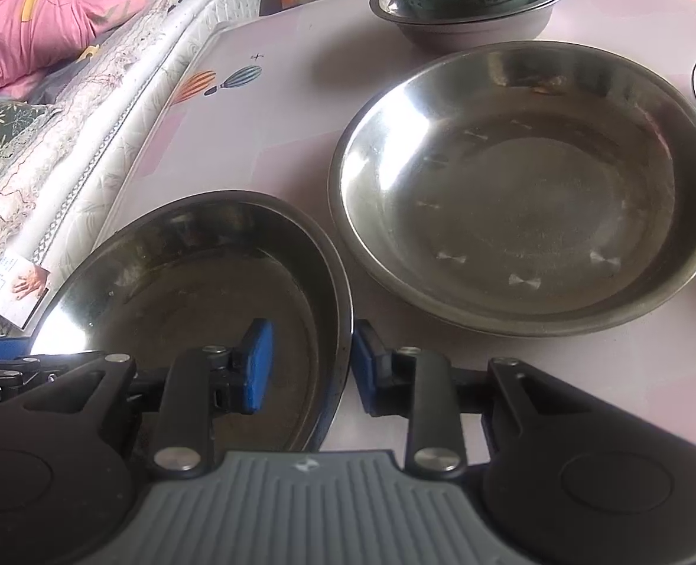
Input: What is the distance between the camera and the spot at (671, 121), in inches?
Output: ~6.8 in.
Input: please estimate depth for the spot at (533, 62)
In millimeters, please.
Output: ~231 mm.
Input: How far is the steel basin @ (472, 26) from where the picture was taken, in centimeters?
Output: ~25.2 cm.
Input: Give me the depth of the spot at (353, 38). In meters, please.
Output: ~0.379 m.
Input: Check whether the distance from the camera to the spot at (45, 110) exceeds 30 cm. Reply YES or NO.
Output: YES.
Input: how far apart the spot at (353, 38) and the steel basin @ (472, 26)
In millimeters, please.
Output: ~164 mm.
